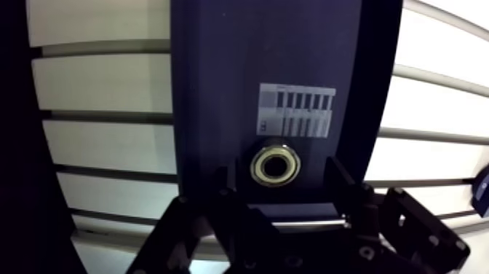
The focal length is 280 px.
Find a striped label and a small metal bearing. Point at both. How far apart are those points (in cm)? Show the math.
Striped label: at (297, 109), depth ≈ 17.7 cm
Small metal bearing: at (275, 167), depth ≈ 18.9 cm
Gap in the image plane ≈ 4.0 cm
Depth gap = 18.9 - 17.7 = 1.2 cm
Total distance = √(gap in the image plane² + depth gap²) = √(4.0² + 1.2²) = 4.2 cm
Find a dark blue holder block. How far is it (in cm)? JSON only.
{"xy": [217, 72], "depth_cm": 16.5}
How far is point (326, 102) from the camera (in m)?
0.175
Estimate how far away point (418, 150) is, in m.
0.203
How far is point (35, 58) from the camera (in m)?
0.164
